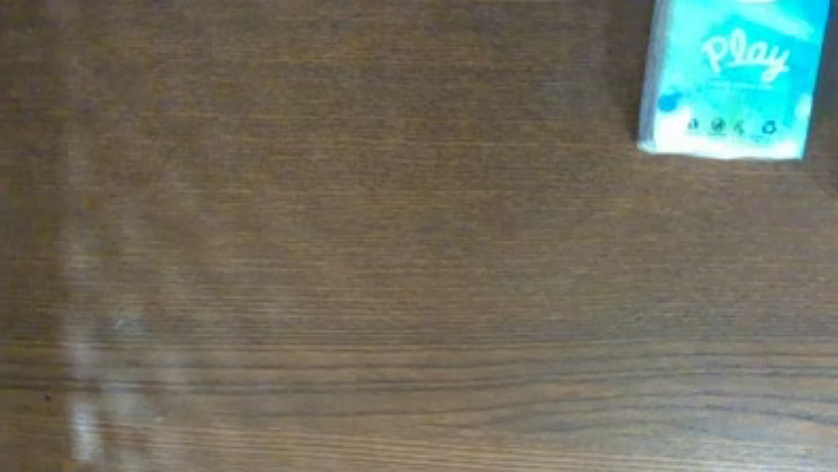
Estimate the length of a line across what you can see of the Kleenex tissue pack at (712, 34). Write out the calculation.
Real span ≈ 5.5 cm
Opposite edges: (653, 27), (819, 49)
Apparent span = √((819 - 653)² + (49 - 27)²) = 167 px
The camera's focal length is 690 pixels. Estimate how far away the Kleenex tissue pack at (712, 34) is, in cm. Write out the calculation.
Depth = focal length × real span / apparent span = 690 × 5.5 / 167 = 22.7 cm
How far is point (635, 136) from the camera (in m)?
0.27
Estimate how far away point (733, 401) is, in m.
0.28
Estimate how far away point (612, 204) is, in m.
0.27
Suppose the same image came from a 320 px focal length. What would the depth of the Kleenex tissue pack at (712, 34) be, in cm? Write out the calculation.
Depth = focal length × real span / apparent span = 320 × 5.5 / 167 = 10.5 cm
